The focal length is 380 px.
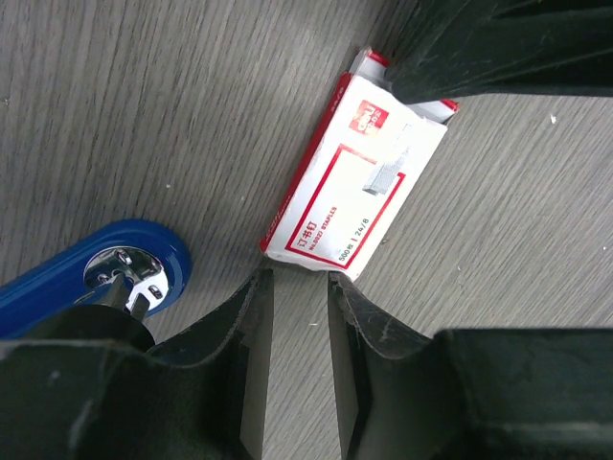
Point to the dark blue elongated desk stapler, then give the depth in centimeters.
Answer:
(53, 280), 12.9 centimeters

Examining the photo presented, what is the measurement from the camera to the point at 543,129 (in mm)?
145

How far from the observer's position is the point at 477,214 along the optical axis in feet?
0.514

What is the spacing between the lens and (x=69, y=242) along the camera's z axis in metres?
0.132

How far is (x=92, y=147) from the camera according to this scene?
0.120 meters

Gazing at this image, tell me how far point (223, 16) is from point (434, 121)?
0.073m

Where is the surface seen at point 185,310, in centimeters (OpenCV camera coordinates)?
(-5.0, 3.2, 15.3)

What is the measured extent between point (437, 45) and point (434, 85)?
1.4cm

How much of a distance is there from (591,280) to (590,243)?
0.023 m

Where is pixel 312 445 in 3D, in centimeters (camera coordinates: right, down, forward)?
(0.3, 11.7, 20.5)

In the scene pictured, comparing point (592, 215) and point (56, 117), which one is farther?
point (592, 215)

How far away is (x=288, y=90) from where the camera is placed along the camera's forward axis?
4.83 inches

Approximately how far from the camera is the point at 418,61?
98 mm

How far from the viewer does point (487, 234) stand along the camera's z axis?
0.162 metres

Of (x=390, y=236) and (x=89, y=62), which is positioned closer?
(x=89, y=62)

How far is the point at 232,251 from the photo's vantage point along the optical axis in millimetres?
145

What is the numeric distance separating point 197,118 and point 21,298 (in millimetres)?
88

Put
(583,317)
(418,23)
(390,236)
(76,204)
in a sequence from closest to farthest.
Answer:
(418,23) → (76,204) → (390,236) → (583,317)

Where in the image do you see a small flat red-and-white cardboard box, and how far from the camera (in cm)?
(354, 183), 12.9 cm
